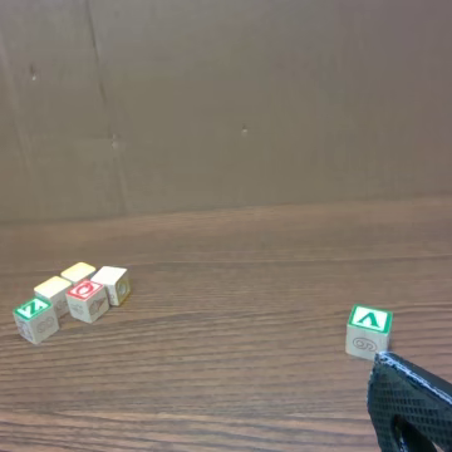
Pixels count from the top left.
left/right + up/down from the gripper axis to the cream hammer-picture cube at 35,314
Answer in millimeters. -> Left by 131 mm; down by 171 mm.
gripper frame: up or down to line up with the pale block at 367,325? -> Down.
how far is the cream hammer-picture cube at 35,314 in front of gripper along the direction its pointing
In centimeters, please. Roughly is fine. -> Around 25 cm.
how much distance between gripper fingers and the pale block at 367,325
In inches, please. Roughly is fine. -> Around 11 in.
